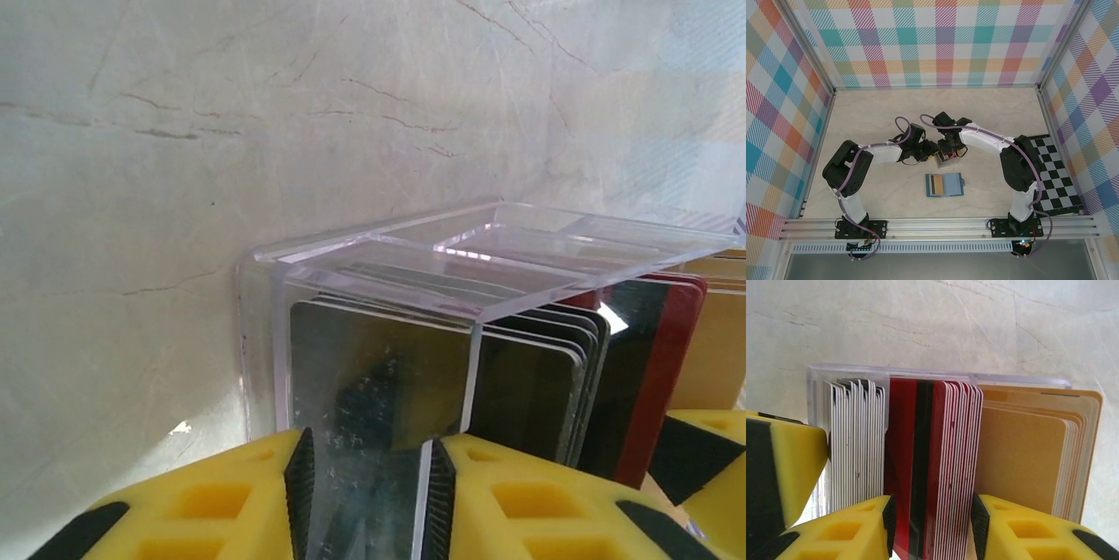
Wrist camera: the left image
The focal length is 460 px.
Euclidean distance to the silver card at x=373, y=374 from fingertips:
2 centimetres
